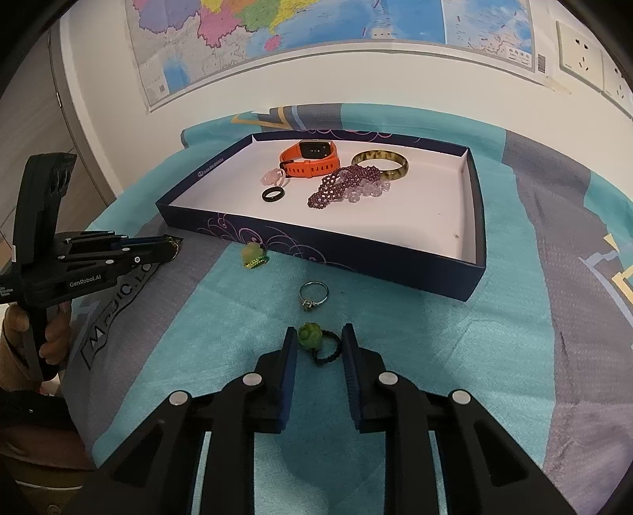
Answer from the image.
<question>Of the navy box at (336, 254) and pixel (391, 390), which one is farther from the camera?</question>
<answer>The navy box at (336, 254)</answer>
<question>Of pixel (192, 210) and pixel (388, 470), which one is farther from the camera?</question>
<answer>Pixel (192, 210)</answer>
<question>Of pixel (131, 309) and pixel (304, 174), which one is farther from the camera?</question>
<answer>Pixel (304, 174)</answer>
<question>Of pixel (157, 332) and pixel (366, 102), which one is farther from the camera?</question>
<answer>Pixel (366, 102)</answer>
